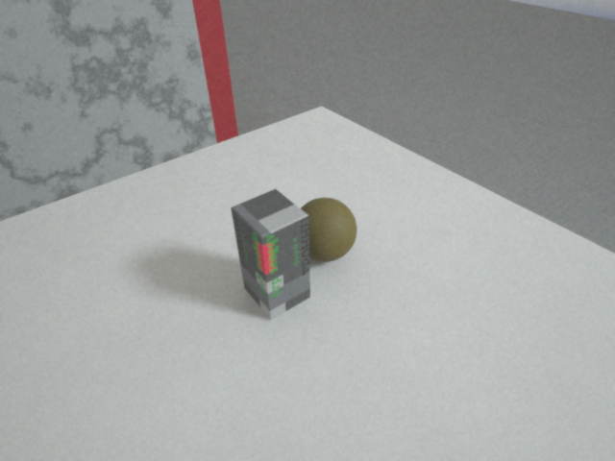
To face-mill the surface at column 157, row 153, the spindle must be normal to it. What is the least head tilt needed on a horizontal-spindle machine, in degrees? About 0 deg
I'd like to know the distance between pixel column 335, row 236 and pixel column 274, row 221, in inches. About 2.2 inches
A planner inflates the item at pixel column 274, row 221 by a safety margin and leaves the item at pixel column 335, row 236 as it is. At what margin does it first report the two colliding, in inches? About 0.4 inches
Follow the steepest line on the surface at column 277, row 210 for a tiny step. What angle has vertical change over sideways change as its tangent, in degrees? About 0 deg
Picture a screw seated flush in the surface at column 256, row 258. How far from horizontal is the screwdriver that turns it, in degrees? About 0 deg
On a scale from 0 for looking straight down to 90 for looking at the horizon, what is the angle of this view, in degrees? About 50 deg
